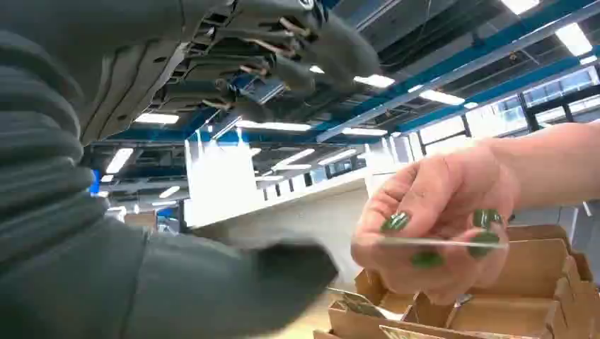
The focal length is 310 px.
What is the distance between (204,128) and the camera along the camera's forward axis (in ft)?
14.11

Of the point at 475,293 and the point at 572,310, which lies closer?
the point at 572,310

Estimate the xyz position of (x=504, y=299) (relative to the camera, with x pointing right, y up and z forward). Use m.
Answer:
(0.184, -0.117, 0.282)

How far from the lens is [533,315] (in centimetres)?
25.6

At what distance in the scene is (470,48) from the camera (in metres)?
3.07

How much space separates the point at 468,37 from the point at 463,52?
20.4 cm

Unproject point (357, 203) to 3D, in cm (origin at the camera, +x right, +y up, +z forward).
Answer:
(11.7, -6.8, 71.2)

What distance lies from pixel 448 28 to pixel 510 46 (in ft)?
2.06

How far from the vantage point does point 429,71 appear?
337.5 centimetres

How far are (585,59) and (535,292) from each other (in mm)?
4377

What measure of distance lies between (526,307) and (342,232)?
0.49m

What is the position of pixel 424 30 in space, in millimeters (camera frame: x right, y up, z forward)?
(1089, 1344, 2807)

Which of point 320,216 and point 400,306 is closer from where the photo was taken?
point 400,306

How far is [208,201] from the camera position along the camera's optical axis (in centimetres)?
411.1

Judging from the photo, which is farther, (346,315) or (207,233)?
(207,233)

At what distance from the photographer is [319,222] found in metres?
0.81

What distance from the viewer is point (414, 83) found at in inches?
137.56

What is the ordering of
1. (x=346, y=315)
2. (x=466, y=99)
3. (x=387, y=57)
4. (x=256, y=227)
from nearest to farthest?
(x=346, y=315)
(x=256, y=227)
(x=387, y=57)
(x=466, y=99)

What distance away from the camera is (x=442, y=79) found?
3303 millimetres

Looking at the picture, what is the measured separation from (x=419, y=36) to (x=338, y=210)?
2.73 m

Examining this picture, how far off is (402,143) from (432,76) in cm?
129.9

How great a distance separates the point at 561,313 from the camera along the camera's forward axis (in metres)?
0.20

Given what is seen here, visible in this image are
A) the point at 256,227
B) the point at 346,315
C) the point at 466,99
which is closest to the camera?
the point at 346,315
